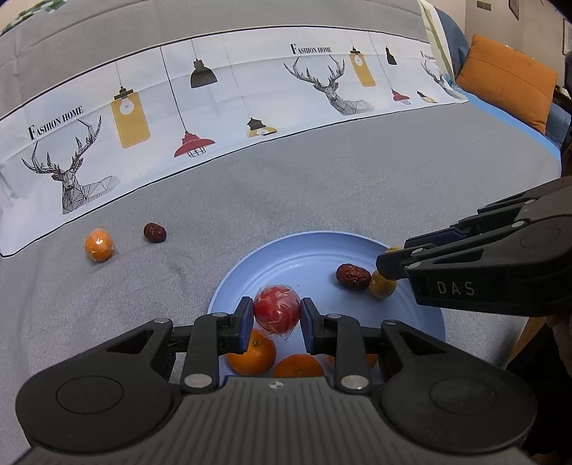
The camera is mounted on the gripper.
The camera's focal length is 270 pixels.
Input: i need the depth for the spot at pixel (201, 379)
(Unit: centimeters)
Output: ~6.1 centimeters
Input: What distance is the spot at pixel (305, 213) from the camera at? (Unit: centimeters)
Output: ~32.8 centimeters
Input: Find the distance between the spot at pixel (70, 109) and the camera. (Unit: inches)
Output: ~14.2 inches
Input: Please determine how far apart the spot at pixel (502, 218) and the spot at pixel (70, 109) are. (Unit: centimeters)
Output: ~65.1 centimeters
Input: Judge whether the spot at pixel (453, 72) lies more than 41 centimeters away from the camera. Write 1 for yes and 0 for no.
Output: 1
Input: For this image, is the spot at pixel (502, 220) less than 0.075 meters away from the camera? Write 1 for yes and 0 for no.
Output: 0
